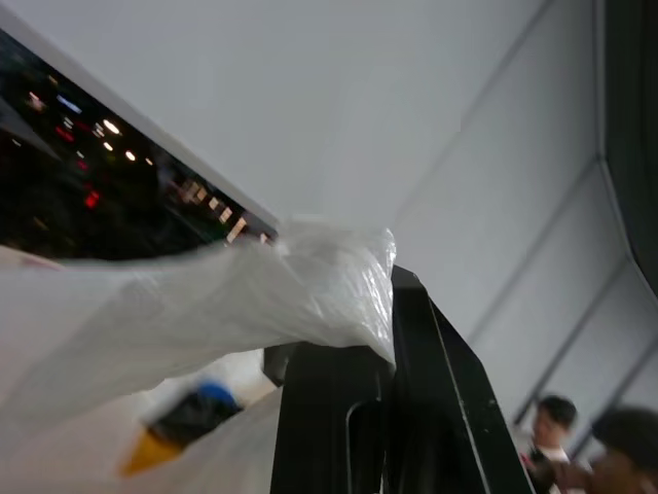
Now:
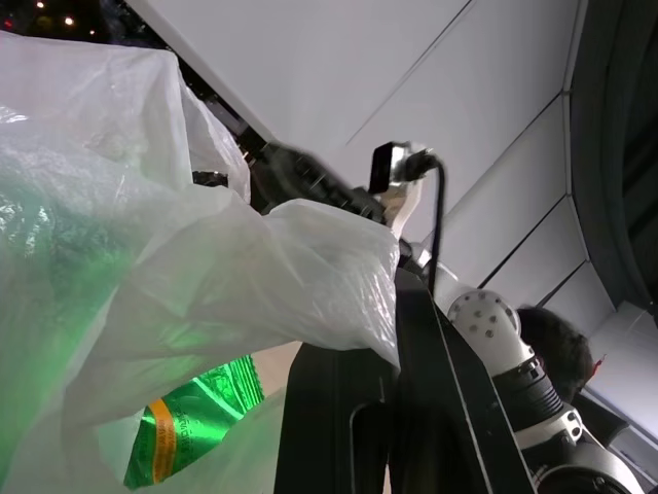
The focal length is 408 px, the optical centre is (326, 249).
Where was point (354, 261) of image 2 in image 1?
moved
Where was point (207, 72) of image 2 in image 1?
[234, 192]
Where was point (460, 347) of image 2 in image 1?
on the gripper
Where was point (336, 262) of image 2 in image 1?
moved
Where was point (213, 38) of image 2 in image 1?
[238, 161]
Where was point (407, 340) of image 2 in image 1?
on the gripper
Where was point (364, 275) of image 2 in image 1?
moved
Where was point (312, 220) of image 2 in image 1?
moved
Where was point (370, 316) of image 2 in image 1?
moved
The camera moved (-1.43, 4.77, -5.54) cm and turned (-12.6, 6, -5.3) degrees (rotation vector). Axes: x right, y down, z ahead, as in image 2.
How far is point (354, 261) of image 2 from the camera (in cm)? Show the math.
Match in image 1: it moved, so can't triangulate
Depth ~ 6.8 cm
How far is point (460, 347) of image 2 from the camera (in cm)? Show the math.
Match in image 1: it moves with the camera, so can't triangulate
Depth ~ 6.5 cm
